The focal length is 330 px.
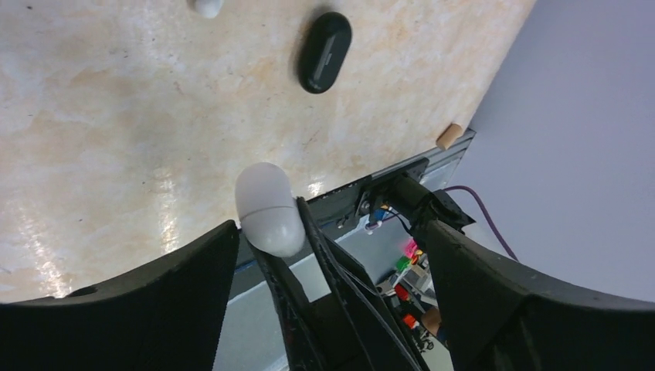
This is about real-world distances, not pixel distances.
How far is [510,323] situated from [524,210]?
2.540 feet

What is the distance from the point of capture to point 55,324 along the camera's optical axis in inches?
1.97

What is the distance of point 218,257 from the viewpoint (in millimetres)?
121

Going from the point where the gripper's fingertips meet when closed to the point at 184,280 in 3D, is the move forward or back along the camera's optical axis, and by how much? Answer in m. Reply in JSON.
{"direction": "back", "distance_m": 0.056}

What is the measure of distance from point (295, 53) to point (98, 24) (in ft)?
0.458

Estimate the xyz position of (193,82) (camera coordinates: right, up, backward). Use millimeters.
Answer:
(-95, 71, -227)

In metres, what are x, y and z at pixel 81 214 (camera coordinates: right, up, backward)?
(-0.172, -0.020, -0.226)

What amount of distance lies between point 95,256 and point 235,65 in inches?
7.10

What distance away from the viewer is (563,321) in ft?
0.200

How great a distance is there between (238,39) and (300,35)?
0.190 ft

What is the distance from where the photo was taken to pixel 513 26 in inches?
22.45

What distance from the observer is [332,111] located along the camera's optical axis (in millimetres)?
356

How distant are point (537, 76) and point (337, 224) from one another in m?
0.500

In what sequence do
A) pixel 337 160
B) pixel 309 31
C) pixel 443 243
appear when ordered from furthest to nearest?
pixel 337 160 → pixel 309 31 → pixel 443 243

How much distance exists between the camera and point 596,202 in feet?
2.113

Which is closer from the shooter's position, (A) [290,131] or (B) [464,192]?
(A) [290,131]

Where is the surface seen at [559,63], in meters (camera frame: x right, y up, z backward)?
(0.426, 0.229, -0.620)

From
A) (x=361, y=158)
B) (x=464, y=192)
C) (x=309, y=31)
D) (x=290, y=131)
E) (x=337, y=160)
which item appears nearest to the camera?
(x=309, y=31)

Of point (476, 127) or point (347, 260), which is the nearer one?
point (347, 260)

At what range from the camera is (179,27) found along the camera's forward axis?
0.657 ft

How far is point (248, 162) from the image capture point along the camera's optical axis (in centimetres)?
31.2

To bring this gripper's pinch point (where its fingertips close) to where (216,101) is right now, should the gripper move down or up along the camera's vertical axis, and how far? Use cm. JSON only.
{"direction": "up", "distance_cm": 8.2}

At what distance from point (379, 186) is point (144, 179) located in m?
0.367

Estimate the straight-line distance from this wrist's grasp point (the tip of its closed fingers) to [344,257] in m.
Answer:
0.060

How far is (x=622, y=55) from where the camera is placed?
1.828 feet

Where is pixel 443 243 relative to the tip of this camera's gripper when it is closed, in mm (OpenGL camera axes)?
(42, -2, 24)

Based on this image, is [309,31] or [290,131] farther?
[290,131]
